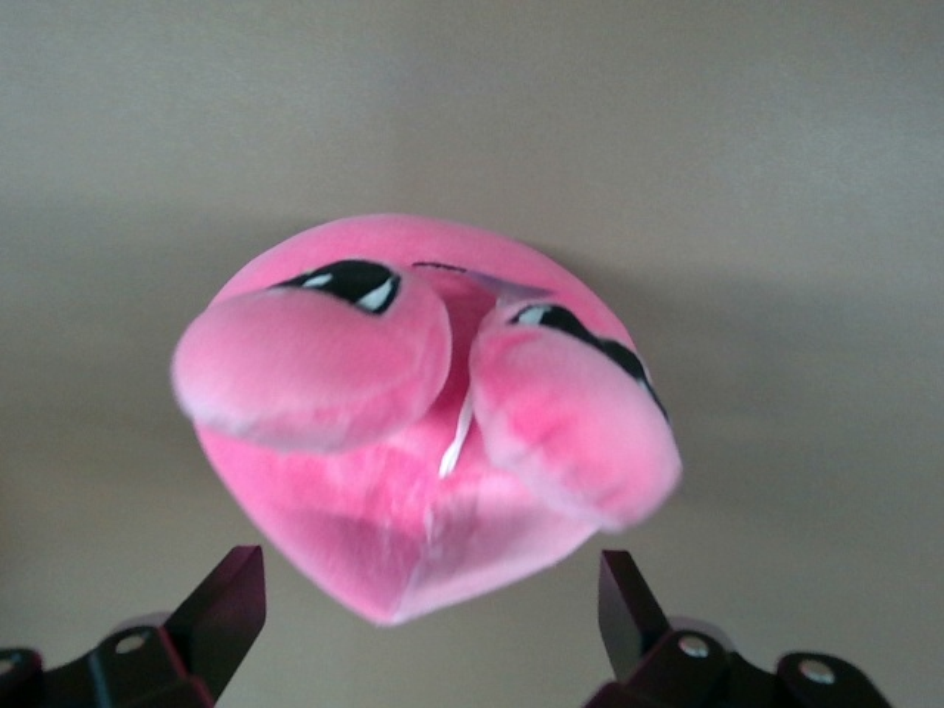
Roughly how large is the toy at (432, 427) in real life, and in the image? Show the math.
True span ≈ 13.9 cm
Edge pixels: (332, 222), (508, 581)
Span in the image = √((508 − 332)² + (581 − 222)²) = 400 px
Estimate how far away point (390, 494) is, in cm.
15.9
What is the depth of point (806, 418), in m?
0.300
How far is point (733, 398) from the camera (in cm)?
29.8
